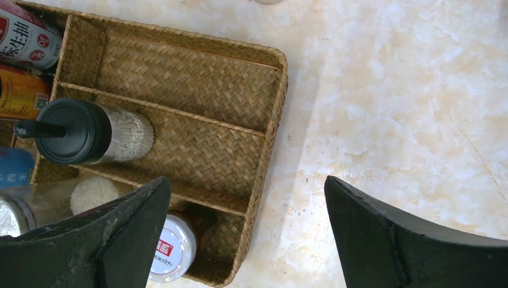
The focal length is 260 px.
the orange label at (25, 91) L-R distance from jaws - 245 millimeters to the left
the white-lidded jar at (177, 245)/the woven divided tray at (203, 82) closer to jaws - the white-lidded jar
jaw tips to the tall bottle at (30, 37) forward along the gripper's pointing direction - 194 millimeters
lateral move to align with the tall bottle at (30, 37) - 242 millimeters to the left
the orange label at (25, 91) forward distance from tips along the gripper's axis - 145 millimeters
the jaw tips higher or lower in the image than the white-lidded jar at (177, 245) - higher
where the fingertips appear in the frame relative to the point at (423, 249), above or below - above
